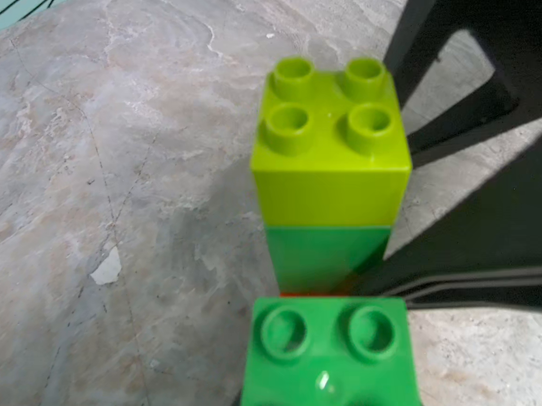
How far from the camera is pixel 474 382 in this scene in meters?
0.133

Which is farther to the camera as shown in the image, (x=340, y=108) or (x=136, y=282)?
(x=136, y=282)

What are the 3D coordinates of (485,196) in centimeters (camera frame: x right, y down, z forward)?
(3.7, -0.1, 4.9)

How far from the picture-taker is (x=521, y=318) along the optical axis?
0.143m

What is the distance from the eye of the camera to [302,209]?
6.7cm

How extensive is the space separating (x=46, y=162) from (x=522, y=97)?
0.933 feet

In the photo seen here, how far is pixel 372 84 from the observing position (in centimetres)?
6.3

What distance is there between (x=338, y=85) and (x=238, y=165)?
0.163 meters

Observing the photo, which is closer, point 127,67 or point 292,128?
point 292,128

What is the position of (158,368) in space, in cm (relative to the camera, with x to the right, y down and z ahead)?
(-5.0, 7.2, 16.1)

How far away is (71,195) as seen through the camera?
23.1 centimetres

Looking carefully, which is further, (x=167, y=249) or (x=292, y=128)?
(x=167, y=249)

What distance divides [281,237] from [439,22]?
0.062 meters

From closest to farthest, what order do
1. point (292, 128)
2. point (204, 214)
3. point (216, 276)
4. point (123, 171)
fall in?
point (292, 128) < point (216, 276) < point (204, 214) < point (123, 171)

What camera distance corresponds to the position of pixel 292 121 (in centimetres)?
6.3

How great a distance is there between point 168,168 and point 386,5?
29.8cm

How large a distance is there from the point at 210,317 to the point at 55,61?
29.5cm

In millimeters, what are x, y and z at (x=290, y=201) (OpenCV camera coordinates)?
(4, 0, 66)

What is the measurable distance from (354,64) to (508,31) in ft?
0.145

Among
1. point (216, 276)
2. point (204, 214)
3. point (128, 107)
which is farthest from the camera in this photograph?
point (128, 107)

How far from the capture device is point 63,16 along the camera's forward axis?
0.388 metres

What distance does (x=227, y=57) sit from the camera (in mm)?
309

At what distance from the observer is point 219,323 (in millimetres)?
168
